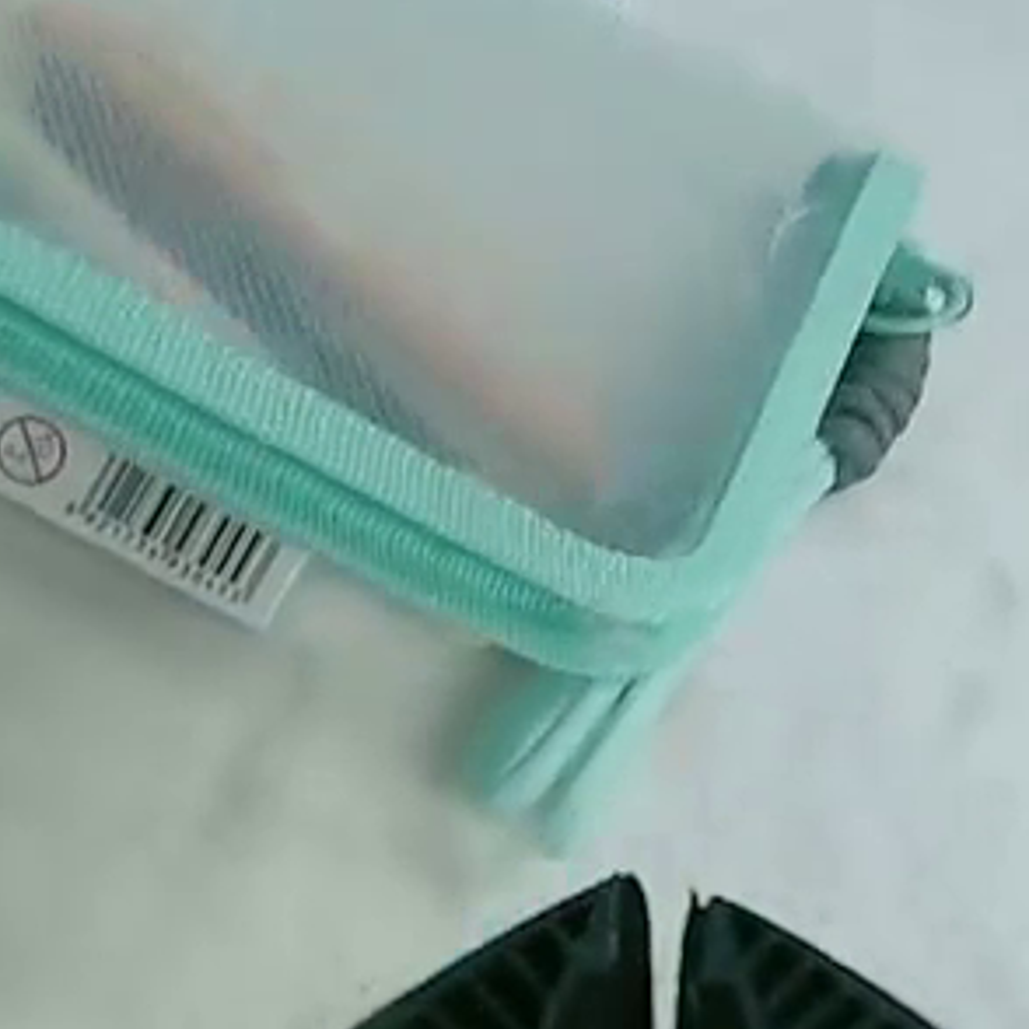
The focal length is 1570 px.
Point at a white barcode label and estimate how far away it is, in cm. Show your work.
Location: (19, 449)
Edge pixels: (82, 537), (124, 461)
Apparent size = √((124 − 82)² + (537 − 461)²) = 87 px
True size ≈ 1.3 cm
Depth = focal length × true size ÷ apparent size = 1570 × 1.3 ÷ 87 = 23.5 cm
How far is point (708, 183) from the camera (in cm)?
30.3
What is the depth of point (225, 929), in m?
0.242
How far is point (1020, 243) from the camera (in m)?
0.324
